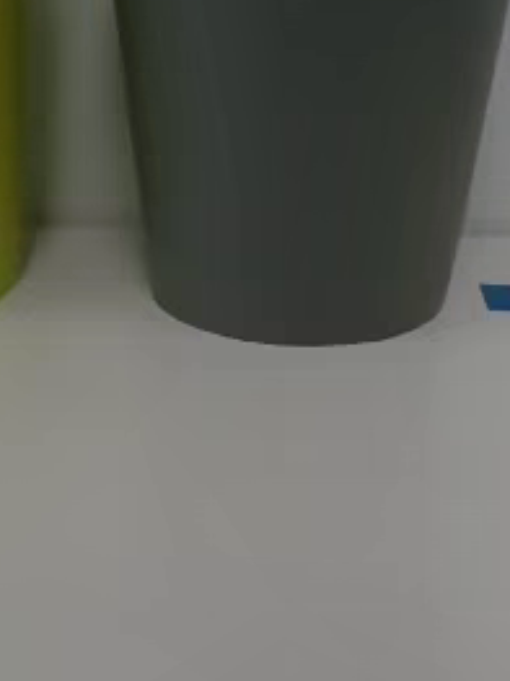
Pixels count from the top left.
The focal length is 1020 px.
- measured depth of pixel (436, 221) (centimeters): 48.2
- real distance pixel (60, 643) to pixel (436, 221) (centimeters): 27.9
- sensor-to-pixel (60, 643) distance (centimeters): 28.9
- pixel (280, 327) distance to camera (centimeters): 48.0
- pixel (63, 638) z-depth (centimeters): 29.1
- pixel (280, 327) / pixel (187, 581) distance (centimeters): 18.5
